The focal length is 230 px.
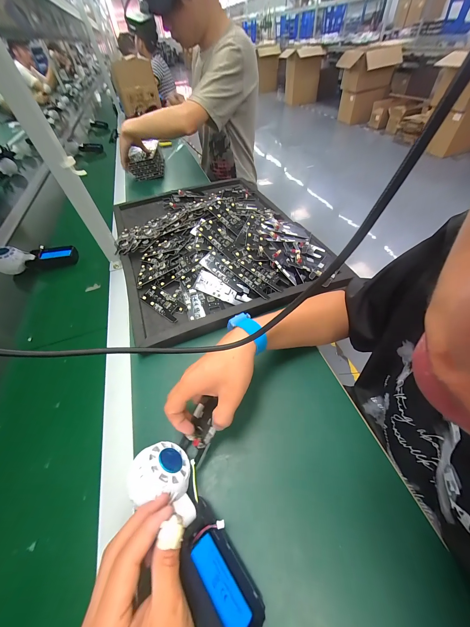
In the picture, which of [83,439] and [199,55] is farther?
[199,55]

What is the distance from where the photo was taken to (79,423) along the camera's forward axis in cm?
40.3

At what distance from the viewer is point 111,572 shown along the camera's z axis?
0.160 m

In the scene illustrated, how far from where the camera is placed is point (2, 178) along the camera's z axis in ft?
3.382

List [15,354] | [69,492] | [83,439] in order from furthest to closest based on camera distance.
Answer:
[83,439], [69,492], [15,354]

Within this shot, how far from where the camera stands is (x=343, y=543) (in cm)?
23.5

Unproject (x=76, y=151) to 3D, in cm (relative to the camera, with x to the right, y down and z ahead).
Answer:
(-78.0, -80.0, 112.9)

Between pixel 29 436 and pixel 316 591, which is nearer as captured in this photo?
pixel 316 591

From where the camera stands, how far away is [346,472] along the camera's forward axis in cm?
27.3

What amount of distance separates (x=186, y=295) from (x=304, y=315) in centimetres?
22.1

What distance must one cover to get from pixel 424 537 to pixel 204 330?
1.145ft

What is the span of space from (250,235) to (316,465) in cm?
40.6

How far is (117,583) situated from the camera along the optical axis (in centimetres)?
15.7

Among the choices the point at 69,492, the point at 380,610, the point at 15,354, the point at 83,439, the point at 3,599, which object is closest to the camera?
the point at 15,354

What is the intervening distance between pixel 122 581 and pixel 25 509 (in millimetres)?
251

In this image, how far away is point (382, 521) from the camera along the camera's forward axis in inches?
9.53

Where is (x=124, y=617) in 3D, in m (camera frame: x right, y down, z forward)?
(-0.073, 0.200, 0.151)

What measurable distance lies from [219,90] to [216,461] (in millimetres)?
929

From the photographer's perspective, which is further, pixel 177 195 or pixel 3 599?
pixel 177 195

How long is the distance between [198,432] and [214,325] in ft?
0.549

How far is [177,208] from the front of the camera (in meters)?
0.667

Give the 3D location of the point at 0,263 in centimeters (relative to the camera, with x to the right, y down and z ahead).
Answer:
(-53.5, -11.5, 52.2)

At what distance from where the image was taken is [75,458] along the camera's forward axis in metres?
0.369
